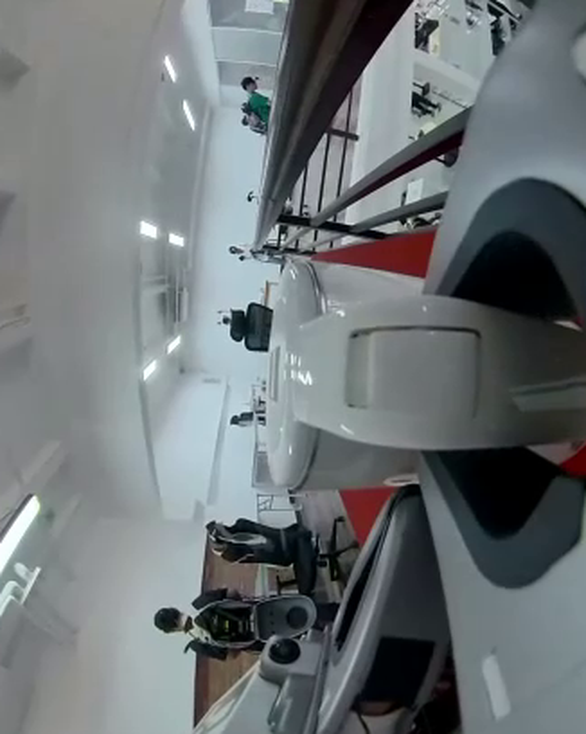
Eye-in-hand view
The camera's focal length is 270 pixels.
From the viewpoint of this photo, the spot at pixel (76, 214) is 6.1 feet away.
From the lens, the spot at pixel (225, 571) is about 9.0 feet away.
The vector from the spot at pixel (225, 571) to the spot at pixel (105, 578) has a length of 4.8 feet.
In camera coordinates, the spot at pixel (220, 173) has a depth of 15.4 feet.
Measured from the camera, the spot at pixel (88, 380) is 7.8 feet away.
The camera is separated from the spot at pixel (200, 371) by 18.0 feet.
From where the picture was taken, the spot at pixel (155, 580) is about 7.8 feet away.
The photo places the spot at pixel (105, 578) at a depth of 7.2 feet.
